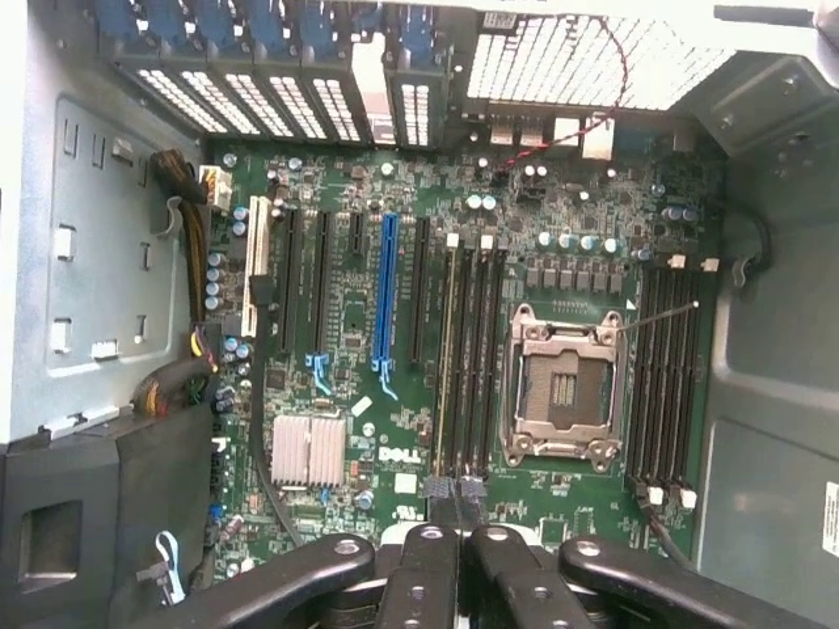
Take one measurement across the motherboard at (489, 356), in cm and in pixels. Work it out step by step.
Real size ≈ 30.7 cm
Opposite edges: (221, 361), (708, 352)
Size in pixels = √((708 - 221)² + (361 - 352)²) = 487 px
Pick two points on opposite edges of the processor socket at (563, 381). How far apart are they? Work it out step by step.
Real size ≈ 8.3 cm
Opposite edges: (558, 456), (568, 324)
Size in pixels = √((568 - 558)² + (456 - 324)²) = 132 px
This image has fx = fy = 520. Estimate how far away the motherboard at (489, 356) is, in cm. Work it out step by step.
Depth = focal length · real size / size in pixels = 520 · 30.7 / 487 = 32.8 cm
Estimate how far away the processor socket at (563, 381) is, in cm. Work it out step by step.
Depth = focal length · real size / size in pixels = 520 · 8.3 / 132 = 32.7 cm
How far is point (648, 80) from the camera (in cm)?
24.9
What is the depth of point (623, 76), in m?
0.228
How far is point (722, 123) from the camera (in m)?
0.257
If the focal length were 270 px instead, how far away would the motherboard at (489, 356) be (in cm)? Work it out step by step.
Depth = focal length · real size / size in pixels = 270 · 30.7 / 487 = 17.0 cm
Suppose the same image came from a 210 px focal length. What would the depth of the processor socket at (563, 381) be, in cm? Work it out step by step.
Depth = focal length · real size / size in pixels = 210 · 8.3 / 132 = 13.2 cm
